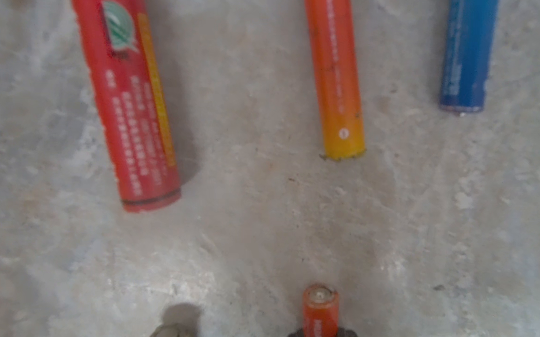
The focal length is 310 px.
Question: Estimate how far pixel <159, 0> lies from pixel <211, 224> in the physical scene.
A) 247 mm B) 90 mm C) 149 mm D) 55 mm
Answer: D) 55 mm

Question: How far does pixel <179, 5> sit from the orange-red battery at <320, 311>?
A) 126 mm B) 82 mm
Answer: B) 82 mm

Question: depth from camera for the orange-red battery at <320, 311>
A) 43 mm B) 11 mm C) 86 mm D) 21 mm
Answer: C) 86 mm

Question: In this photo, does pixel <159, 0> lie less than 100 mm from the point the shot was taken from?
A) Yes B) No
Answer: A) Yes

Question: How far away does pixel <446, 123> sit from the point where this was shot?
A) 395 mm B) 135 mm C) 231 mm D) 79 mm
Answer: D) 79 mm

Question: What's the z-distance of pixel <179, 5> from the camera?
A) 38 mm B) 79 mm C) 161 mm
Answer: B) 79 mm

